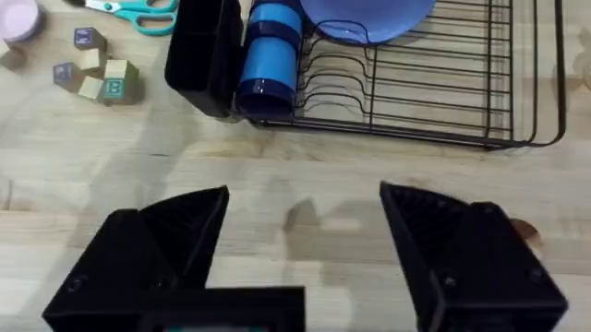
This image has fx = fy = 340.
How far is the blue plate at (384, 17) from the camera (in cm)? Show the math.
True size ≈ 14.5 cm
Opposite edges: (312, 21), (420, 21)
Apparent size = 420 − 312 = 108 px
Distance from the camera = focal length × true size / apparent size = 340 × 14.5 / 108 = 45.6 cm
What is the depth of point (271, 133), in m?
0.493
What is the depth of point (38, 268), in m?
0.466
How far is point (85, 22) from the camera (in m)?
0.545
